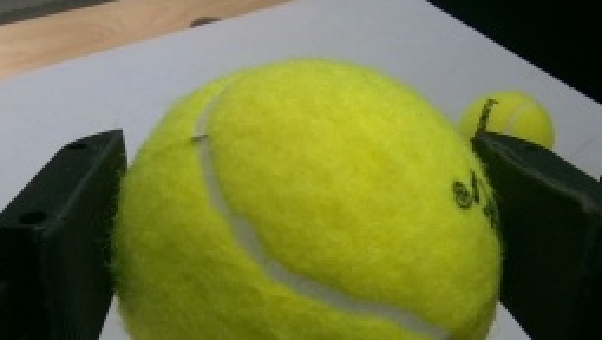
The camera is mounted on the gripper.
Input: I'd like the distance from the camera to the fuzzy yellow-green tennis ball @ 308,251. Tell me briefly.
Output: Around 5.8 centimeters.
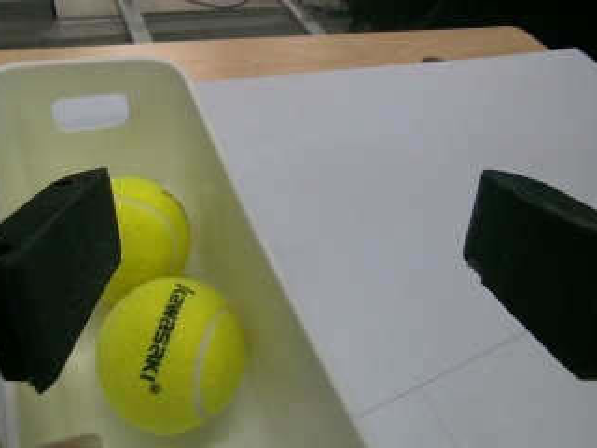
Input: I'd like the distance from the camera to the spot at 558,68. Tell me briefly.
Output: Around 58.5 centimeters.
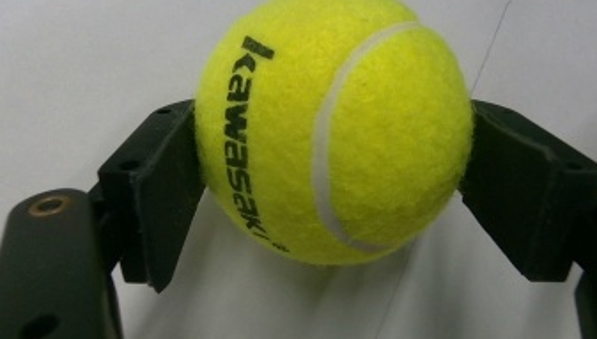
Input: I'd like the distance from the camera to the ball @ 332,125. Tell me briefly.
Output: Around 6.4 centimeters.
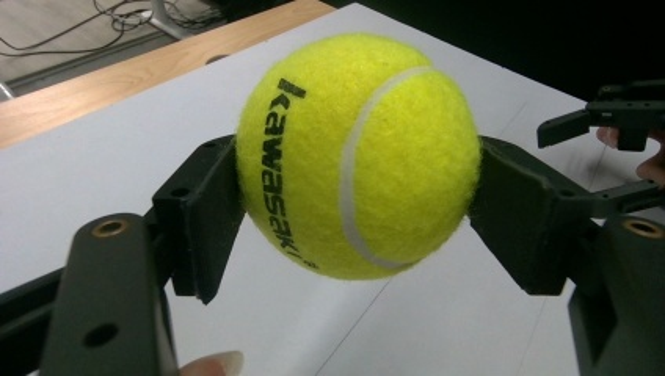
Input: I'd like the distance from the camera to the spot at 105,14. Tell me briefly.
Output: Around 182.4 centimeters.
